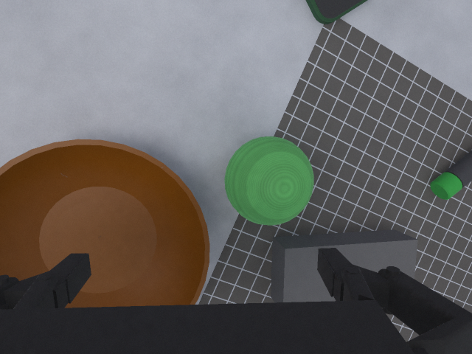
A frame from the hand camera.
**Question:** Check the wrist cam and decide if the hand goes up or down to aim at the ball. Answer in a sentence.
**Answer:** Go up to aim at the ball.

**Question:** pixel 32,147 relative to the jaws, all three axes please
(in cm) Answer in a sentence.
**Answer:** I'd say 11.0 centimeters left, 3.9 centimeters up and 7.8 centimeters forward.

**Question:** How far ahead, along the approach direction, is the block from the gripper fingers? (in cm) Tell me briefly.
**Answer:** Still 8.7 centimeters.

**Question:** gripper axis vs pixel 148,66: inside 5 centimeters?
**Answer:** no

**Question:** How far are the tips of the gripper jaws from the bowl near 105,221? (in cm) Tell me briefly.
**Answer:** Estimated at 10.5 centimeters.

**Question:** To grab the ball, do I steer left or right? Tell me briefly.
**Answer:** Right, as far as I can tell.

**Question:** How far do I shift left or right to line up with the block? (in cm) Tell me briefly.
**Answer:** Something like 10.2 centimeters right.

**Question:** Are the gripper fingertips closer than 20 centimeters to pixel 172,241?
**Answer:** yes

